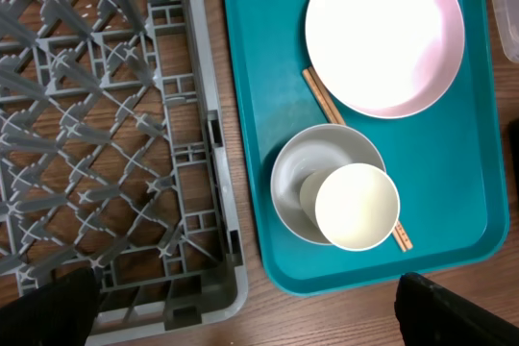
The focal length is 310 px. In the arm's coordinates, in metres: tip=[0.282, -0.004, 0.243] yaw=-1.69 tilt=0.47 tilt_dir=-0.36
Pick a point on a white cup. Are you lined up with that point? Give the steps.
White cup: pixel (349, 197)
Where the gripper would land: (224, 216)
Error right in the picture ~ 0.108 m
Error up in the picture ~ 0.014 m
Picture right, in the arm's axes = (cos(yaw), sin(yaw)) = (cos(-1.69), sin(-1.69)) = (-0.119, -0.993)
Picture up, in the arm's axes = (-sin(yaw), cos(yaw)) = (0.993, -0.119)
Move = error right * picture right + error up * picture up = 0.108 * (-0.119, -0.993) + 0.014 * (0.993, -0.119) = (0.001, -0.109) m
New position = tip + move = (0.282, -0.004) + (0.001, -0.109) = (0.283, -0.113) m
Distance to move = sqrt(0.001**2 + (-0.109)**2) = 0.109 m
Lined up (within 0.02 m)? 0.109 >= 0.02, so no
